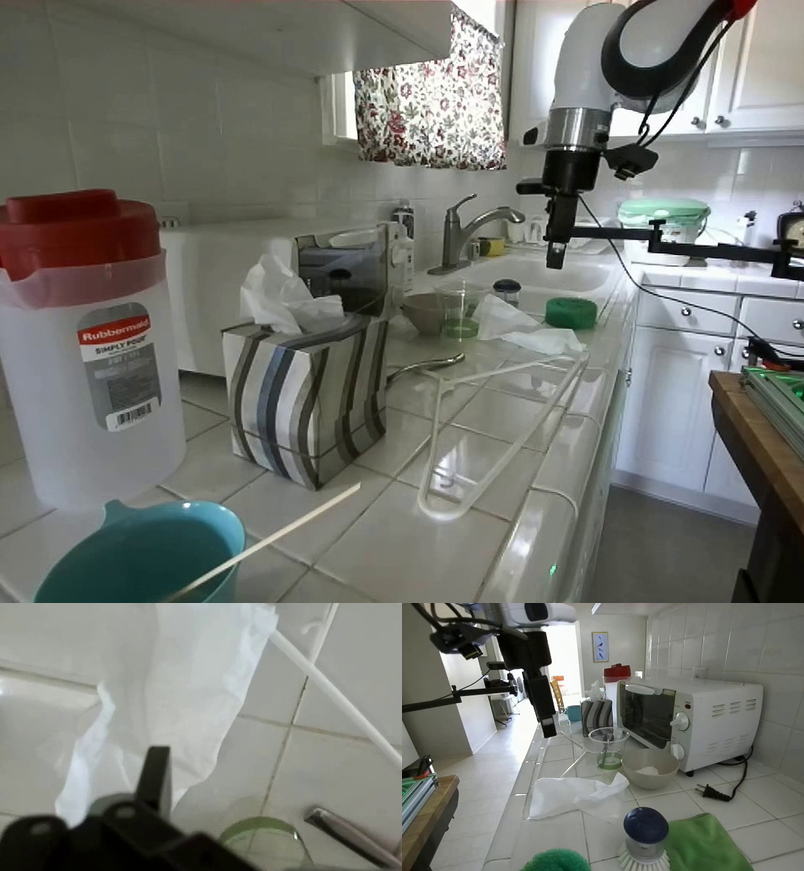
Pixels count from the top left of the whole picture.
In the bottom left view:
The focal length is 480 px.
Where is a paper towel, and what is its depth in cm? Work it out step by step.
Location: (196, 663)
Edge pixels: (101, 674), (229, 730)
Size in pixels = √((229 − 101)² + (730 − 674)²) = 140 px
Real size ≈ 8.8 cm
Depth = focal length × real size / size in pixels = 480 × 8.8 / 140 = 30.2 cm
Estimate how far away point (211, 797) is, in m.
0.34
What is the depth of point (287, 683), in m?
0.31
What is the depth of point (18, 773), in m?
0.33
